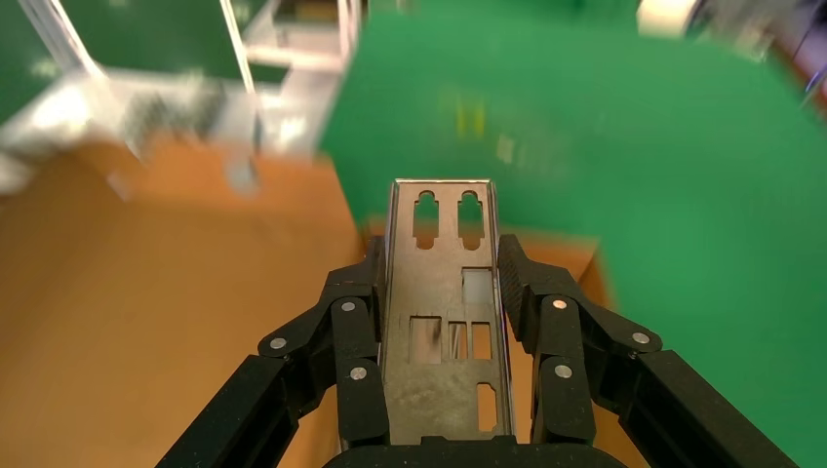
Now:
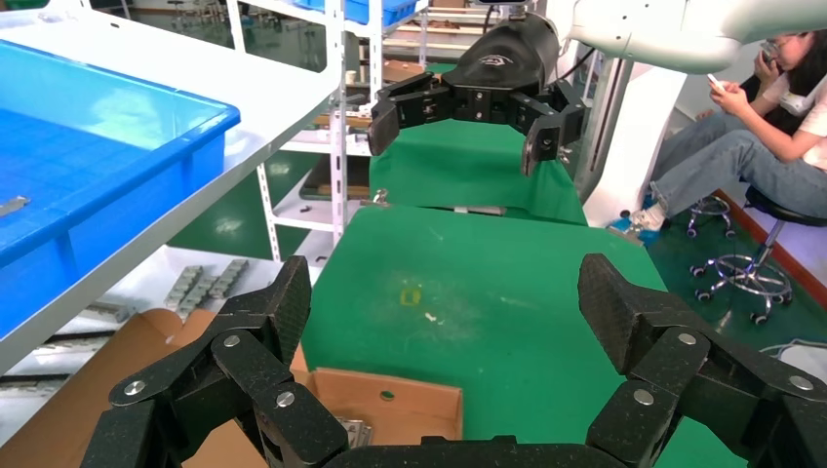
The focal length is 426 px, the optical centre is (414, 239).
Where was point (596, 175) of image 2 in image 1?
out of view
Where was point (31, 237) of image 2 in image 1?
out of view
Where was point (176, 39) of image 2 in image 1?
out of view
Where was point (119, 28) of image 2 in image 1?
out of view
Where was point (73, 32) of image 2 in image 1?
out of view
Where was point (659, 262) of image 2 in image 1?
hidden
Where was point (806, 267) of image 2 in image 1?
out of view
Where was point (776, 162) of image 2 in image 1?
out of view
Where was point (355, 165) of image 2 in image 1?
out of view
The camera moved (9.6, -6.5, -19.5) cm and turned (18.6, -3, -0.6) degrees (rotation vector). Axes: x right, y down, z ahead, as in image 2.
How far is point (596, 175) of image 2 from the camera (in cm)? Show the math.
In image 1: out of view, so can't triangulate
Depth by eye: about 187.0 cm
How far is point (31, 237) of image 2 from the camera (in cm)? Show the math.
In image 1: out of view, so can't triangulate
Depth by eye: about 22.3 cm
